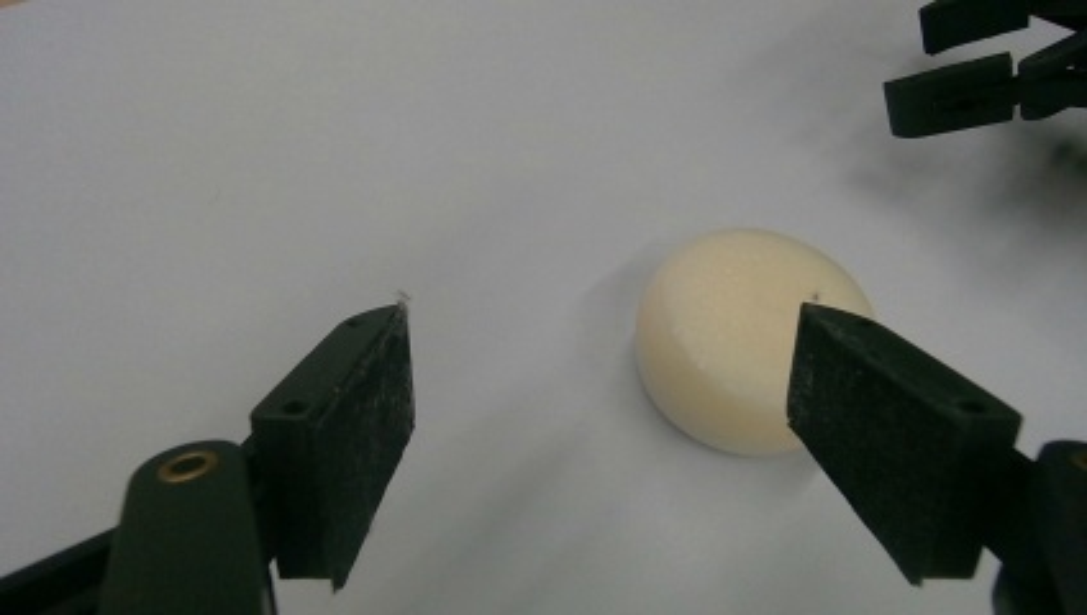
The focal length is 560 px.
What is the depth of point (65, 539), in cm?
14.4
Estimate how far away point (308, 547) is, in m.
0.068
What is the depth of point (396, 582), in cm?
14.2
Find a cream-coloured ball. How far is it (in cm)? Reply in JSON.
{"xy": [729, 288], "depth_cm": 15.5}
